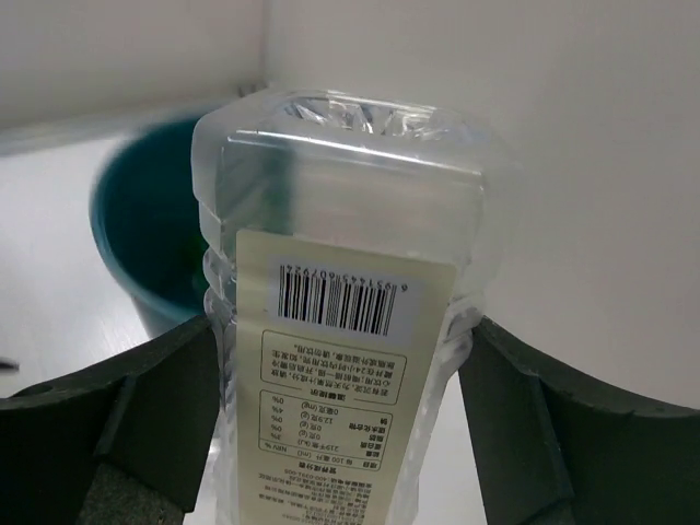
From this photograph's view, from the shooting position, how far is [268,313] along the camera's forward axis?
10.9 centimetres

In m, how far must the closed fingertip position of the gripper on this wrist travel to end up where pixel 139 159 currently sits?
0.318

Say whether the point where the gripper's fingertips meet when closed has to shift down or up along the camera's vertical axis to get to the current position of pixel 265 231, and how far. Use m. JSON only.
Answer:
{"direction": "up", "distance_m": 0.026}

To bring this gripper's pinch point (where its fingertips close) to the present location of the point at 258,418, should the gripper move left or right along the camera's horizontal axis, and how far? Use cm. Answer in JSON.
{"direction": "left", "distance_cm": 2.3}

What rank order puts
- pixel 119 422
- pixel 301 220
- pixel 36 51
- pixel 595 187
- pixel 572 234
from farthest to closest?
1. pixel 36 51
2. pixel 572 234
3. pixel 595 187
4. pixel 301 220
5. pixel 119 422

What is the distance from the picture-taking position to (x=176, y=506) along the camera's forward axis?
0.333ft

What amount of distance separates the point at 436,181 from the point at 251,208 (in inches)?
1.71

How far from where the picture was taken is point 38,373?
504 mm

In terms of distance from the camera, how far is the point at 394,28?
600 millimetres

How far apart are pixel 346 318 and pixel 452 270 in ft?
0.094

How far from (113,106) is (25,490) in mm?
860

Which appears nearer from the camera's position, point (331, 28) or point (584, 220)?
point (584, 220)

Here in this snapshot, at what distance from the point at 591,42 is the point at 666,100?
8.9 cm

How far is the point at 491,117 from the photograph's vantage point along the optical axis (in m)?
0.517

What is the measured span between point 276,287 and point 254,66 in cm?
88.0

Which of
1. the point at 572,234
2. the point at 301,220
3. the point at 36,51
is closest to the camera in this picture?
the point at 301,220

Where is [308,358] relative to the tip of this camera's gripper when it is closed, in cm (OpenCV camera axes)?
(-0.8, 0.7, -3.6)

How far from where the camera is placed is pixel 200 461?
11.6cm

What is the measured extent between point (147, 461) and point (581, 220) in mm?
481

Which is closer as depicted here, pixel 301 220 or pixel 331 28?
pixel 301 220

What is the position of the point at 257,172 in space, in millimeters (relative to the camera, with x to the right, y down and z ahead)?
(-23, -20, 97)

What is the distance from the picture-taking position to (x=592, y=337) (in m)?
0.501

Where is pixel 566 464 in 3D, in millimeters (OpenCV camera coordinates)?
(32, 32, 66)

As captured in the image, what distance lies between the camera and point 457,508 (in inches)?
21.68

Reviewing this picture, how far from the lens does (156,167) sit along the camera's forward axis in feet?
1.316

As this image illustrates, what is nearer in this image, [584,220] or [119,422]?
[119,422]

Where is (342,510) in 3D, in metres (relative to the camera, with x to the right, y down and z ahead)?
(-0.005, 0.080, 0.136)
